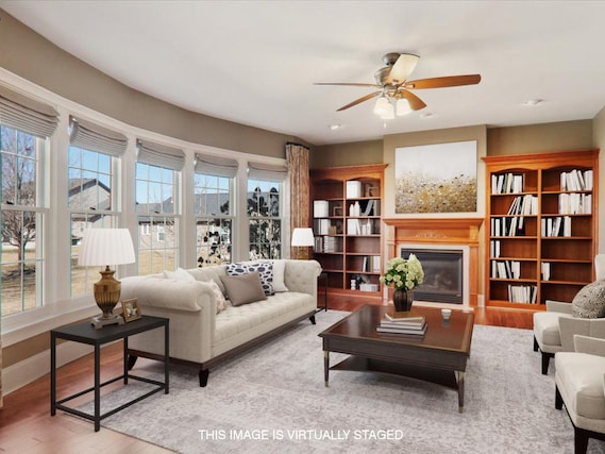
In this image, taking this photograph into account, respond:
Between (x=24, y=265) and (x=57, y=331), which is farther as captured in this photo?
(x=24, y=265)

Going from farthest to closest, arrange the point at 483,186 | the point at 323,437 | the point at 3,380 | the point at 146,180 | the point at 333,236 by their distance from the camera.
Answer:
1. the point at 333,236
2. the point at 483,186
3. the point at 146,180
4. the point at 3,380
5. the point at 323,437

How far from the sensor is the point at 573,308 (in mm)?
3391

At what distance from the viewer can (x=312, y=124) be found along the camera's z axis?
603 cm

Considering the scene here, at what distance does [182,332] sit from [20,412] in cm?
115

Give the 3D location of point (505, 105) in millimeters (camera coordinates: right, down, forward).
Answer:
(2612, -1560, 5030)

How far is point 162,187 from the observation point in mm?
4945

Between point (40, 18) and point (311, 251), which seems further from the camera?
point (311, 251)

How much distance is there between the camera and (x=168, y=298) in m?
3.14

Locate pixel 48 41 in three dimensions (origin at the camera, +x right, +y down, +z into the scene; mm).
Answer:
(-2166, -1577, 3305)

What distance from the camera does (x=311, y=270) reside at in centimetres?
494

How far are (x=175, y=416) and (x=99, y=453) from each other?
1.71ft

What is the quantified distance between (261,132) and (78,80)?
3053mm

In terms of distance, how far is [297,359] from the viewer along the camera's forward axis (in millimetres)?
3685

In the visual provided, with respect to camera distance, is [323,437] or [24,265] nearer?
[323,437]

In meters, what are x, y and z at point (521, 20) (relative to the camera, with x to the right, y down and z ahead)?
(1.65, -1.56, 2.95)

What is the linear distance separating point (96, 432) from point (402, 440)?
6.12ft

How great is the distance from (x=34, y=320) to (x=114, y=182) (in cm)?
165

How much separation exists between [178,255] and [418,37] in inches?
148

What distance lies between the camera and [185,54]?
354 centimetres

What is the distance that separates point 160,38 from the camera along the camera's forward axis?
10.6 feet

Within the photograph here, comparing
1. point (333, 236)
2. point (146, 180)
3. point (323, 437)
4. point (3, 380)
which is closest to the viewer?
point (323, 437)

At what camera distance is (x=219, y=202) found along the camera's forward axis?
581cm
